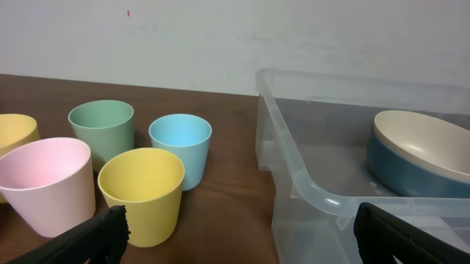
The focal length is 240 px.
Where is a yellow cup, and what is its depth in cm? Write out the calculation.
Position in the image: (143, 191)
Opposite edges: (127, 151), (172, 233)
Size in the image = √((172 − 127)² + (233 − 151)²) = 94 px
Real size ≈ 10.2 cm
Depth = focal length × real size / size in the image = 240 × 10.2 / 94 = 26.0 cm
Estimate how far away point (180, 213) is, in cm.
29.6
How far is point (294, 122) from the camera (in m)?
0.418
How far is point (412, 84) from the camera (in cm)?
39.5
